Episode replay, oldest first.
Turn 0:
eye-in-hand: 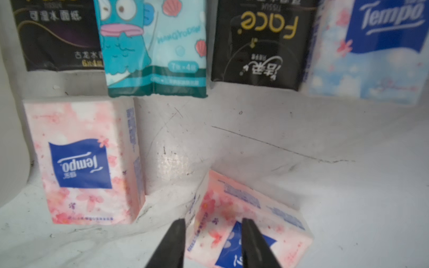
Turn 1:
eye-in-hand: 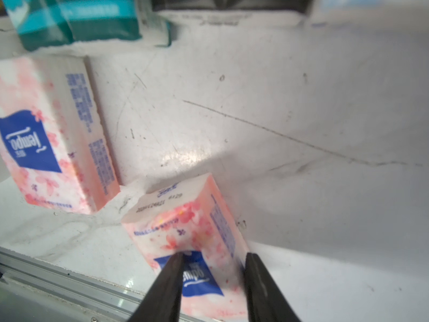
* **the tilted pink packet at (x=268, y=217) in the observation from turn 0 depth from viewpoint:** 0.102 metres
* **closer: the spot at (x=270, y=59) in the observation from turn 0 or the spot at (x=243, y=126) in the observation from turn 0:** the spot at (x=270, y=59) in the observation from turn 0
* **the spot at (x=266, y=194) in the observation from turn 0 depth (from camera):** 0.132 metres
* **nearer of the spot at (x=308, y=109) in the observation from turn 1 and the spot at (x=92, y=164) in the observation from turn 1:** the spot at (x=308, y=109) in the observation from turn 1
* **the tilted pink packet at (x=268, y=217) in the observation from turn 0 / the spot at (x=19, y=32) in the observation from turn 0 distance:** 0.160 metres
